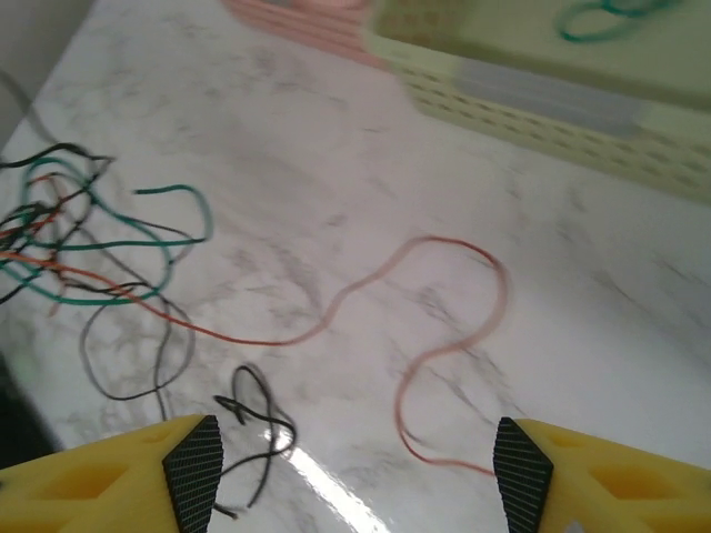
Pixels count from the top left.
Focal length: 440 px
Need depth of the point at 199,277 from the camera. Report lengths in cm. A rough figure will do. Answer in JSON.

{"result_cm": 35}

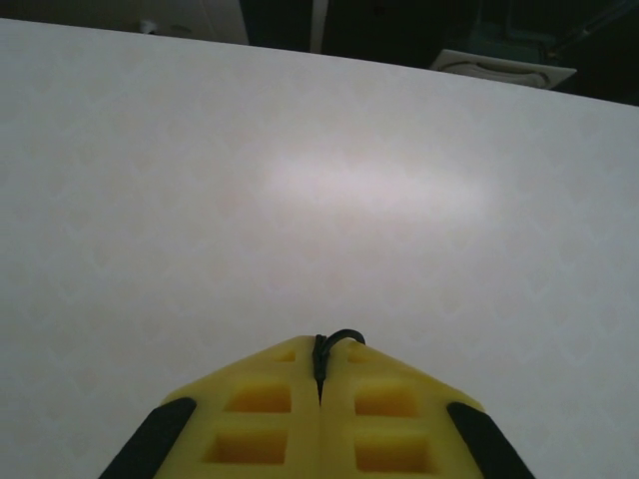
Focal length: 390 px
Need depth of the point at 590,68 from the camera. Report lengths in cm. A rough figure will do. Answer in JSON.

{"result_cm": 198}

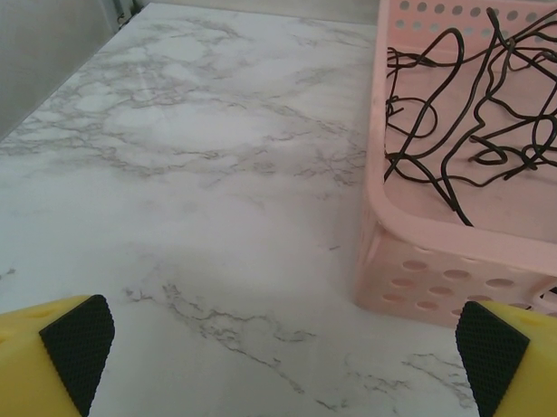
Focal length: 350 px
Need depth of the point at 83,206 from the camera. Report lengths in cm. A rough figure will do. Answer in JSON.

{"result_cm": 21}

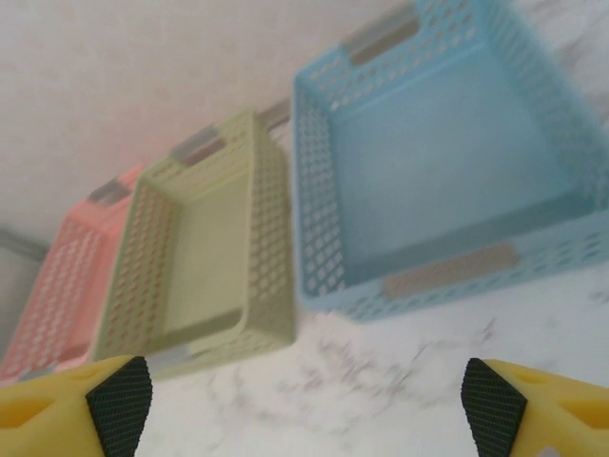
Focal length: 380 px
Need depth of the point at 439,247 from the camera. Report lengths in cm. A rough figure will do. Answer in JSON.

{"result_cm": 32}

